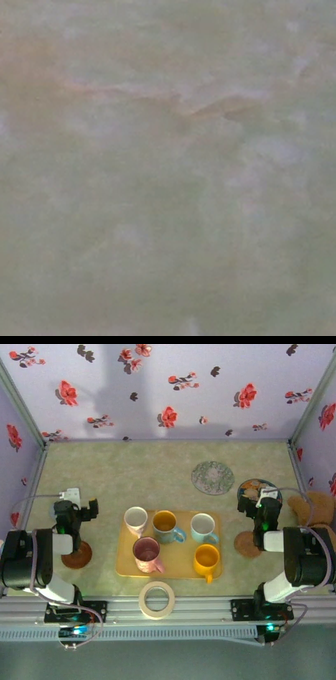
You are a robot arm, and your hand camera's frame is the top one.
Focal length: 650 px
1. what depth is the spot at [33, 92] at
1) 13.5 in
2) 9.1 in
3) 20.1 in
2) 9.1 in
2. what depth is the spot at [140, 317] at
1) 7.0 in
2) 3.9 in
1) 7.0 in
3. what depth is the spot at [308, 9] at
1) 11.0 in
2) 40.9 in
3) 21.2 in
1) 11.0 in
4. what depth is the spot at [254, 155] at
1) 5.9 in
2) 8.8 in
2) 8.8 in
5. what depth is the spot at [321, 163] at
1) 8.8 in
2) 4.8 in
1) 8.8 in
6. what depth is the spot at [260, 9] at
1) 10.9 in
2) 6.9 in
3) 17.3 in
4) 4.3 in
1) 10.9 in
